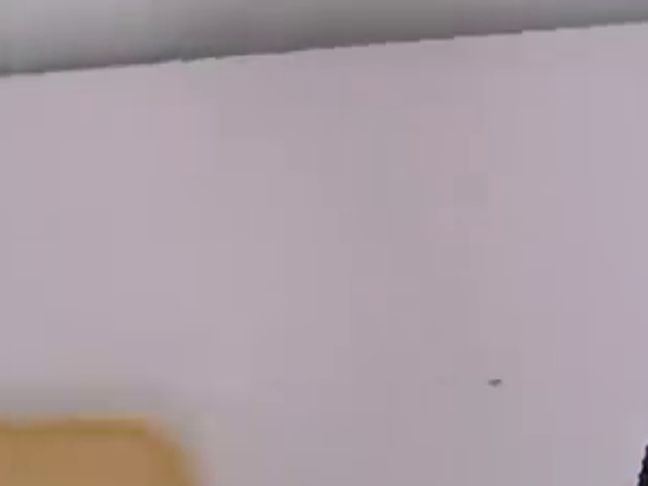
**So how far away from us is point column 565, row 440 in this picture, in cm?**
Roughly 33 cm.

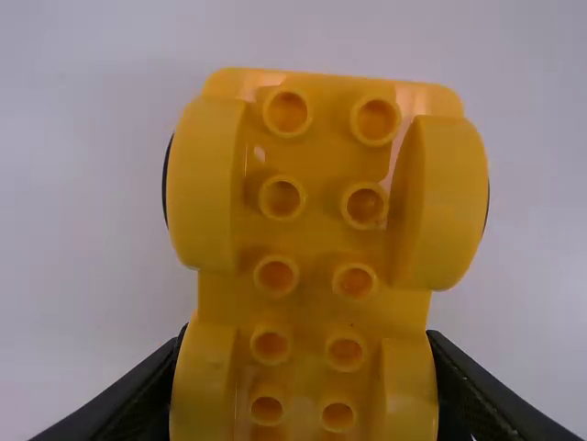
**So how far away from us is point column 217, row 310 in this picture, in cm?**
Roughly 8 cm.

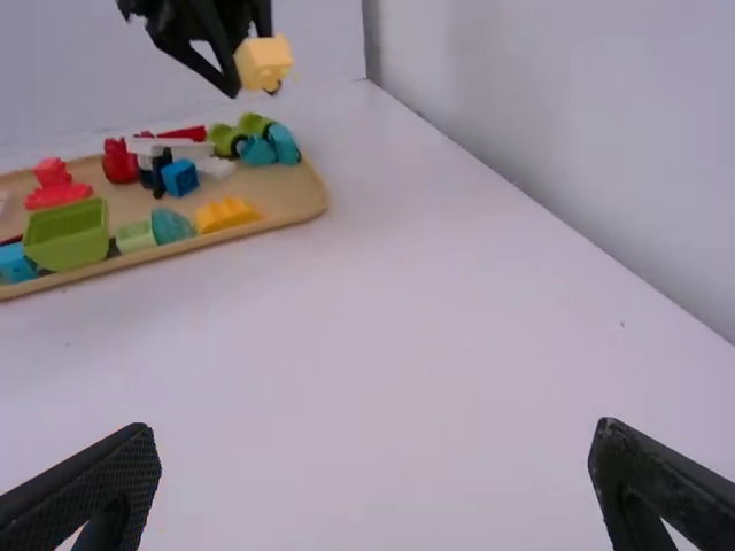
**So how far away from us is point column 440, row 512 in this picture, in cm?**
Roughly 24 cm.

